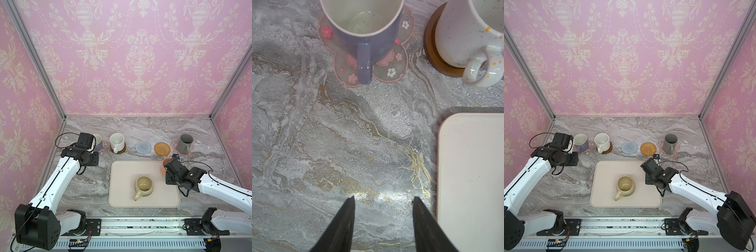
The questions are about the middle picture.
Operator: how far till the fingertips are even with the lavender cup located at 364,23
(A) 21 cm (B) 13 cm (C) 9 cm
Robot: (A) 21 cm
Operator: Is the lavender cup located at 364,23 to the gripper's left or to its right?
(A) right (B) left
Robot: (B) left
Operator: Does pointing the jaws straight at the lavender cup located at 364,23 require an upward or a downward shift in the gripper camera image?
(A) down (B) up
Robot: (B) up
